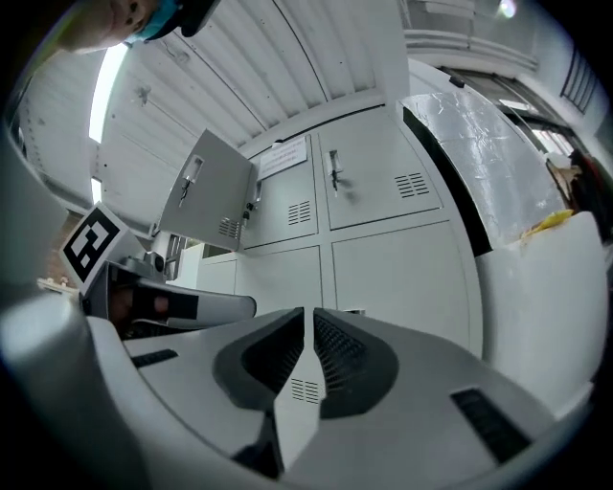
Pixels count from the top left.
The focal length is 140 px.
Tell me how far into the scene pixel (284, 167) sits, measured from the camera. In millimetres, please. Approximately 483 millimetres.
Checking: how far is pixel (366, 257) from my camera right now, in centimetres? Depth: 28.8 centimetres.
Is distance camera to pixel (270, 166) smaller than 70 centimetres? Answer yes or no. yes
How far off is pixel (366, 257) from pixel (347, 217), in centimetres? approx 10.4 centimetres
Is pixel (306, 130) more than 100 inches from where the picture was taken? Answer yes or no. no
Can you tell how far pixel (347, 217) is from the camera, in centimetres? Close to 33.2 centimetres.
